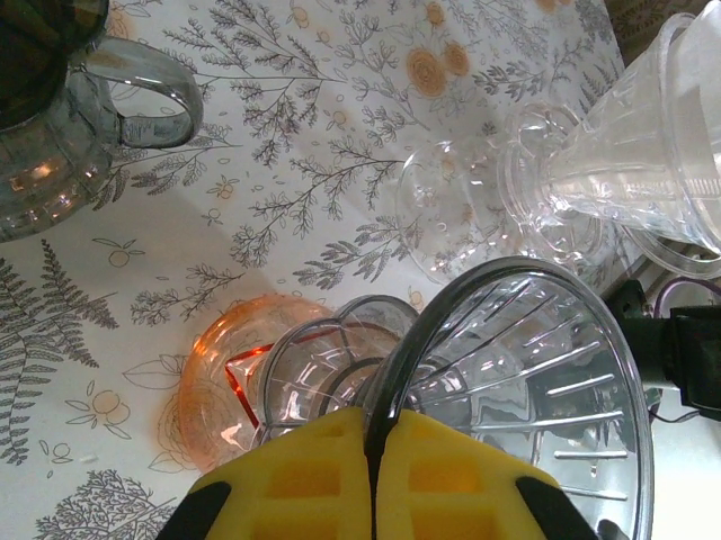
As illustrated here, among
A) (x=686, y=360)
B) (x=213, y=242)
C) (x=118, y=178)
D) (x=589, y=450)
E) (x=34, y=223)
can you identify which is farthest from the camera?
(x=686, y=360)

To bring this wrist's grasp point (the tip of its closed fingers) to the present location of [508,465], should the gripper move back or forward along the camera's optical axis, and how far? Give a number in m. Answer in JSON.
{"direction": "back", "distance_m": 0.027}

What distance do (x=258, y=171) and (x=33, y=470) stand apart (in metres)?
0.18

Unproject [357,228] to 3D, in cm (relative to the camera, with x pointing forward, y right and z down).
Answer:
(28.8, -0.4, -2.7)

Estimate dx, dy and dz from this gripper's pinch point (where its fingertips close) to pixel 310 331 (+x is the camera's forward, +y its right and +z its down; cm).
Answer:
(6.0, -2.1, -1.3)

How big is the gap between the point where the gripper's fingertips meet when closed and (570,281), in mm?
74

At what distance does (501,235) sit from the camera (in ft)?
1.21

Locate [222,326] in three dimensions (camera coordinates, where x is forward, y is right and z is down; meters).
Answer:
(0.233, -0.075, 0.030)

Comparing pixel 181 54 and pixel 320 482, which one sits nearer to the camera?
pixel 320 482

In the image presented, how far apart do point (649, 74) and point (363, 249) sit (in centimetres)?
17.6

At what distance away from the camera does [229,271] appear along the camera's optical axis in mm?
238

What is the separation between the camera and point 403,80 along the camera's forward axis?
32.6 cm

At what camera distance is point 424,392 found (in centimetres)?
14.1

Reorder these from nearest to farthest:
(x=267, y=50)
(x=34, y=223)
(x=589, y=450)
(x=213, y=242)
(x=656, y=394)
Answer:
1. (x=589, y=450)
2. (x=34, y=223)
3. (x=213, y=242)
4. (x=267, y=50)
5. (x=656, y=394)

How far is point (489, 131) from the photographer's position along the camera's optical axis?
375mm

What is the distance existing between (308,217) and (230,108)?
2.98 inches

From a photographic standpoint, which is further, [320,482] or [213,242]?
[213,242]

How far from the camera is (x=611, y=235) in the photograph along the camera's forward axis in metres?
0.47

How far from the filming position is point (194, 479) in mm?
217

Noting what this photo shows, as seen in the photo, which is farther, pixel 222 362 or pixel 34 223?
pixel 222 362

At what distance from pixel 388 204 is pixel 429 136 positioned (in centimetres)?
7.2

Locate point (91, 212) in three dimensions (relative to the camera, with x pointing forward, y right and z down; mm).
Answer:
(205, -128, -28)

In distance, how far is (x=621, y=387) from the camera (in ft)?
0.47

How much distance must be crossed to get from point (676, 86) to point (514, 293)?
0.10 metres

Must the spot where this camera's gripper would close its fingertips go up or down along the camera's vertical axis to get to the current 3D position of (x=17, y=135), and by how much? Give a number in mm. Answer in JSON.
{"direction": "up", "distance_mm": 76}

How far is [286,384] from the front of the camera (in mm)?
146

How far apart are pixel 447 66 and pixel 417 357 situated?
32.7 cm
